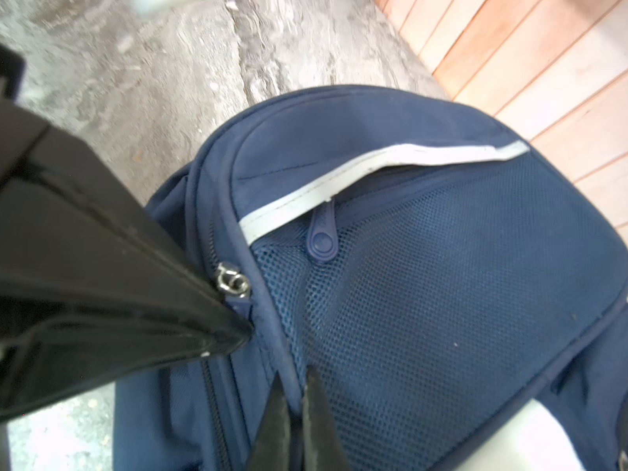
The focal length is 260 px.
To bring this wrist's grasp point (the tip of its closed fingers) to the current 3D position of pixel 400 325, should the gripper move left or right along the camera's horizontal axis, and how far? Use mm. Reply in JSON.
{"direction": "right", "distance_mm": 43}

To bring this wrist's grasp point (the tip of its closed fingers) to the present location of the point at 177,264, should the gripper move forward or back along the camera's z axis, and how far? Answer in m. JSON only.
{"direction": "back", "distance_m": 0.020}

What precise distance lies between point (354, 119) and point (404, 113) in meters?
0.043

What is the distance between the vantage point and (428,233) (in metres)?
0.138

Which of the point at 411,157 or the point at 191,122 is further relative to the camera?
the point at 191,122

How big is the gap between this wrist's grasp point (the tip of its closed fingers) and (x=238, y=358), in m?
0.021

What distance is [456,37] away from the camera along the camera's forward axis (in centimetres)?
46.3

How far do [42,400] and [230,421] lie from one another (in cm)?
5.5

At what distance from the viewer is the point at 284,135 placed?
0.379 ft

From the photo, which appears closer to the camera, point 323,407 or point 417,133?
point 323,407

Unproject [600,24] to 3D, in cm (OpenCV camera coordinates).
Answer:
(34.0, -23.6, 33.9)

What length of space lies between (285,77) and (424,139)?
0.268m

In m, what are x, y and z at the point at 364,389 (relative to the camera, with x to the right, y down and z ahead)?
(0.017, 0.052, 0.097)

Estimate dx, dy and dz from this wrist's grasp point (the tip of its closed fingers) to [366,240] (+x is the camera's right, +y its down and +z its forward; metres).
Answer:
(0.032, -0.047, 0.026)

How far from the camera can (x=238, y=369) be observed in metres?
0.096

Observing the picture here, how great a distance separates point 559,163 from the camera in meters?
0.399

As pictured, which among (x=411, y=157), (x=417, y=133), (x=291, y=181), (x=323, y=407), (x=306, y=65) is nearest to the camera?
(x=323, y=407)

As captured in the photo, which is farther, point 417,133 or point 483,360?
point 417,133

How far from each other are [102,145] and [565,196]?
375 mm

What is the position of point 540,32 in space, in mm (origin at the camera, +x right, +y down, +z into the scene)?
(307, -259, 380)

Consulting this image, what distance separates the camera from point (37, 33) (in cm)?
26.1

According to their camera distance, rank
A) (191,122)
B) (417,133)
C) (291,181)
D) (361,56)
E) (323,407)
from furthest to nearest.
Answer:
(361,56)
(191,122)
(417,133)
(291,181)
(323,407)

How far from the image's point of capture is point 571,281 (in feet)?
0.526

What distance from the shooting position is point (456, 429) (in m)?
0.105

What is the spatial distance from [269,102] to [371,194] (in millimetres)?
64

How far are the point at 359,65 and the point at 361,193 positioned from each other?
37.7 centimetres

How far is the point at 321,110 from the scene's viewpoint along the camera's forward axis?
130 millimetres
